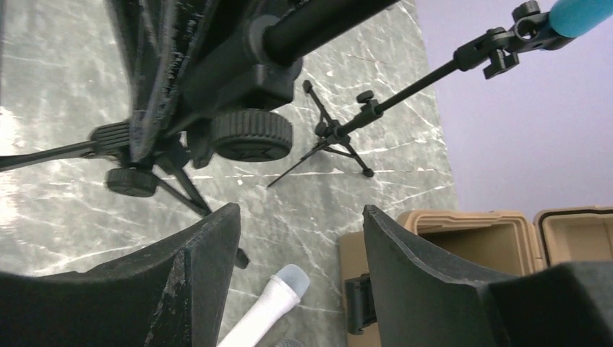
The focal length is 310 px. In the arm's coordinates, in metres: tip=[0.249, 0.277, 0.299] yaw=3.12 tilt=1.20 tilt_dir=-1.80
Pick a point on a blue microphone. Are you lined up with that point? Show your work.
Blue microphone: at (578, 14)
Where the gripper would land, going straight down: (199, 241)
Error right in the picture: about 0.186 m
Error up in the picture: about 0.144 m
Picture right, in the arm's axes = (cos(yaw), sin(yaw)) = (cos(3.12), sin(3.12)) = (-1.000, 0.022)
Picture up, in the arm's axes = (-sin(yaw), cos(yaw)) = (-0.022, -1.000)
Move = error right * picture right + error up * picture up = 0.186 * (-1.000, 0.022) + 0.144 * (-0.022, -1.000) = (-0.189, -0.140) m
New position = tip + move = (0.249, 0.277) + (-0.189, -0.140) = (0.060, 0.137) m
Distance to move = sqrt((-0.189)^2 + (-0.140)^2) = 0.235 m
Lined up (within 0.02 m)? 0.235 >= 0.02, so no
